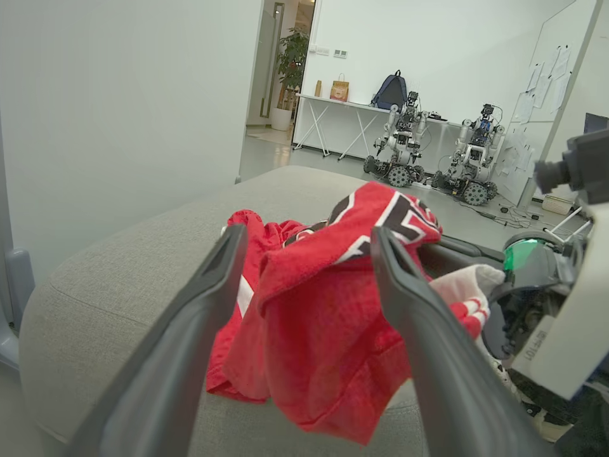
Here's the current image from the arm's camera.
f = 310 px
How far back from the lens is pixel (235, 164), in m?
It's roughly 1.43 m from the lens.
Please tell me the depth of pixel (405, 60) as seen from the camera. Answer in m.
Maybe 3.89 m.
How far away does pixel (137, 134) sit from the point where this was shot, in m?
The camera is 0.84 m from pixel (137, 134).
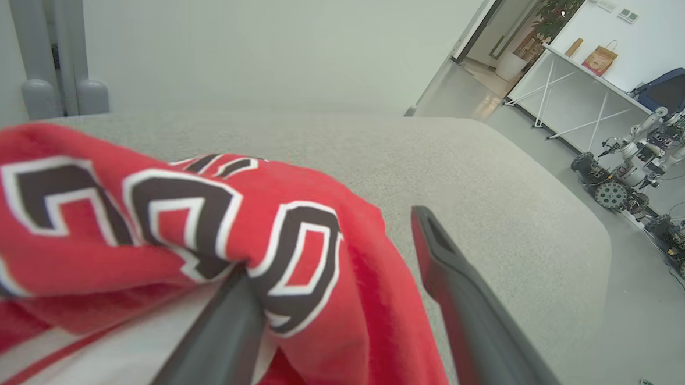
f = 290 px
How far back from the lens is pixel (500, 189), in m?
It's roughly 0.52 m from the lens.
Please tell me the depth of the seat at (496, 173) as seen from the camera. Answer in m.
Maybe 0.57 m.
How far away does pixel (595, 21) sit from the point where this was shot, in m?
The camera is 3.08 m from pixel (595, 21).
